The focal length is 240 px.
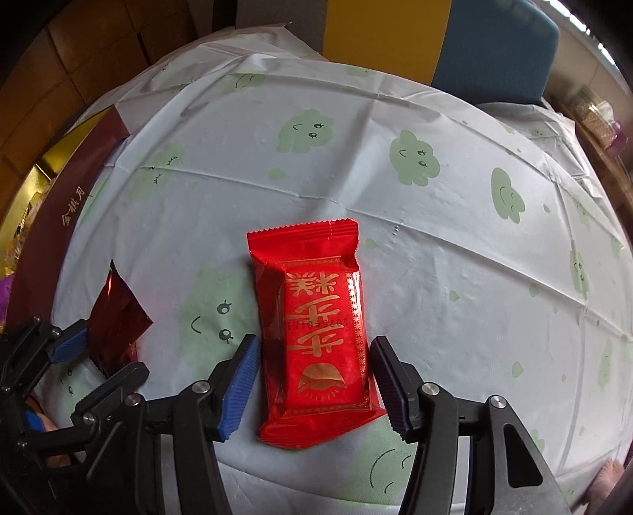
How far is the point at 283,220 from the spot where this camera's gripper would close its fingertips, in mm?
75

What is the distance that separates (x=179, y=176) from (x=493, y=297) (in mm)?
243

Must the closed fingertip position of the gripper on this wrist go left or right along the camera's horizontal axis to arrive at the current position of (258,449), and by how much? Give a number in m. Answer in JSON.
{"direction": "left", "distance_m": 0.029}

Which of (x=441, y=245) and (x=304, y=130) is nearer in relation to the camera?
(x=441, y=245)

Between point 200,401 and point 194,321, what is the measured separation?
64 millimetres

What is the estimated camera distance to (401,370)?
0.08m

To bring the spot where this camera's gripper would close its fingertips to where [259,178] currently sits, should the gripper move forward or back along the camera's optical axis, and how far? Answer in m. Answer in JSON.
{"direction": "forward", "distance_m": 0.027}

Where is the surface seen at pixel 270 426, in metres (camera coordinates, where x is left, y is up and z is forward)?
(0.020, -0.067, 0.094)

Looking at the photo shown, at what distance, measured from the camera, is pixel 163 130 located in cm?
19.3

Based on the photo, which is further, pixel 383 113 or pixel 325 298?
pixel 383 113

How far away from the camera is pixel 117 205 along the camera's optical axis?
15.2 centimetres

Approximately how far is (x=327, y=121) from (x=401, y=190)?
93mm

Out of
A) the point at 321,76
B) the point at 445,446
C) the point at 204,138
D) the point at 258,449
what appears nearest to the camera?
the point at 445,446

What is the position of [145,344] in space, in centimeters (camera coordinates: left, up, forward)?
(10.0, -3.9, 11.5)

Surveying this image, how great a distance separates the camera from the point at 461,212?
15.1 centimetres

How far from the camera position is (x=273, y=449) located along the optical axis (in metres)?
0.10

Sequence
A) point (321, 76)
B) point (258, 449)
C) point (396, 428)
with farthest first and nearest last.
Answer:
1. point (321, 76)
2. point (258, 449)
3. point (396, 428)

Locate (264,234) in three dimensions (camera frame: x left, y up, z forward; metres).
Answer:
(0.026, 0.022, 0.122)

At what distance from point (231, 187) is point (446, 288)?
155 millimetres

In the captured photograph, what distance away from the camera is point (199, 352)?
0.378ft

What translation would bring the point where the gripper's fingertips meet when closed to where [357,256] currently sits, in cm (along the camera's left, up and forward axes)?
(-2.3, 4.8, 0.8)

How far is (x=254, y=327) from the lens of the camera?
0.398 feet

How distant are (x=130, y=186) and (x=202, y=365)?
16.9 cm

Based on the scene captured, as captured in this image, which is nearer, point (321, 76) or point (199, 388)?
point (199, 388)

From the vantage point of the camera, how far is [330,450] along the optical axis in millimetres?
98

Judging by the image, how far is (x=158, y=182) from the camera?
6.17 inches

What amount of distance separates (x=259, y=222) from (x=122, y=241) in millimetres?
109
